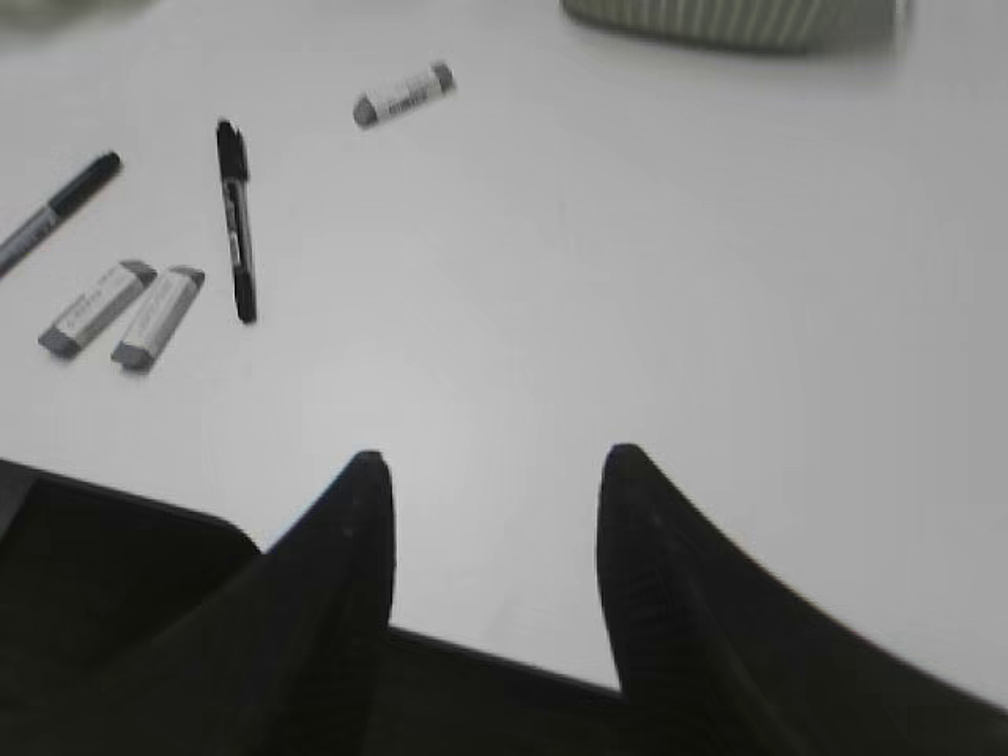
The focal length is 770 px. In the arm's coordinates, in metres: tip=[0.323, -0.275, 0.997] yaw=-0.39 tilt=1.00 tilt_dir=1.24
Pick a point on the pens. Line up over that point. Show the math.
Pens: at (237, 240)
Going straight down, the gripper lands at: (545, 709)
Gap right in the picture ≈ -0.153 m
Gap up in the picture ≈ 0.229 m
Picture right, in the arm's axes = (cos(yaw), sin(yaw)) = (cos(-0.39), sin(-0.39)) = (0.925, -0.380)
Picture up, in the arm's axes = (-sin(yaw), cos(yaw)) = (0.380, 0.925)
Move = gap right × picture right + gap up × picture up = -0.153 × (0.925, -0.380) + 0.229 × (0.380, 0.925) = (-0.055, 0.270) m
Target = tip + move = (0.323, -0.275) + (-0.055, 0.270) = (0.268, -0.005) m
Length of the move = √((-0.055)² + 0.270²) = 0.276 m
Lined up before the move (within 0.02 m)? 0.276 ≥ 0.02, so no
